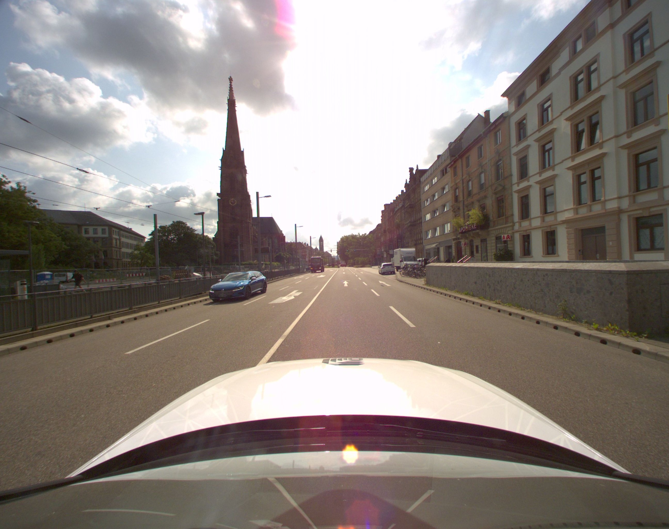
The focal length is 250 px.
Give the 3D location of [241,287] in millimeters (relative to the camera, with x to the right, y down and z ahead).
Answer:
(-5260, 1286, 13462)

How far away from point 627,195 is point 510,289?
13.6 meters

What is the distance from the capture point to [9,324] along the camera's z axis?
3560 mm

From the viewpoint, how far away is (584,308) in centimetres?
554

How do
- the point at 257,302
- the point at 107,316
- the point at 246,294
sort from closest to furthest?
the point at 107,316, the point at 257,302, the point at 246,294

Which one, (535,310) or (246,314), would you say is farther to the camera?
(246,314)

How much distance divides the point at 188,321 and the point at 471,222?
99.1 ft

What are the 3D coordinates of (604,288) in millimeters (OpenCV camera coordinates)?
(5814, 555, 5477)

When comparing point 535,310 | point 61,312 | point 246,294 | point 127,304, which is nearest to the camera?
point 61,312

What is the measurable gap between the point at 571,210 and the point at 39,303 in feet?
84.6

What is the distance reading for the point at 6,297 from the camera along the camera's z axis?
11.8 feet

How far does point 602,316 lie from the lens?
548 centimetres

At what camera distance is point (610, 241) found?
15.4 metres

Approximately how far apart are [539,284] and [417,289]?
8.16 m

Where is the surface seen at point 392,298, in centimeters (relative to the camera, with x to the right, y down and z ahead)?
(240, 156, 1131)

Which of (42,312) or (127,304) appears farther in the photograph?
(127,304)

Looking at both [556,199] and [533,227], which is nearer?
[556,199]

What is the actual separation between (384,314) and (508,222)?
2329cm

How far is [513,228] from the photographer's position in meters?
24.0

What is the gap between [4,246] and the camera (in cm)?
367

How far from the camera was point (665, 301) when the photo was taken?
15.9 feet

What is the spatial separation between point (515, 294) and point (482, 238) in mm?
24660

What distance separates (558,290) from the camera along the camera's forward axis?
20.4 ft
